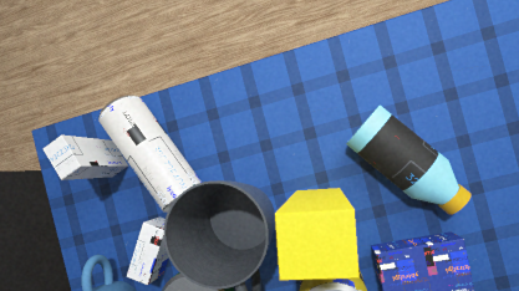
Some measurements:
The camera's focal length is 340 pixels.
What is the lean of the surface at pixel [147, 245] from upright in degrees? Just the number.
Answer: 90
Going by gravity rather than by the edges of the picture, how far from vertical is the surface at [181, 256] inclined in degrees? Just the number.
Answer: 3
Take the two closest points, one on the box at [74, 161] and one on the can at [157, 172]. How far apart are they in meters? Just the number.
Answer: 0.015
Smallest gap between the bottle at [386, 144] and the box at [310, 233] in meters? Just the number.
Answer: 0.041
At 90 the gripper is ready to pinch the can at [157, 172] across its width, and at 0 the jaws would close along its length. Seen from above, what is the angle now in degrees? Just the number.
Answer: 53
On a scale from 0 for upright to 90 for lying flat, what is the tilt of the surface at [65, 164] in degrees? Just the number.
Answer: 90
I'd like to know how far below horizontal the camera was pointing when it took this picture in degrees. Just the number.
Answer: 79
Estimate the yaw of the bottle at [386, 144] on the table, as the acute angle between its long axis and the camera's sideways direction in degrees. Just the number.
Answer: 40
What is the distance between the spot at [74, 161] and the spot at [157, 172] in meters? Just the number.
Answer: 0.079
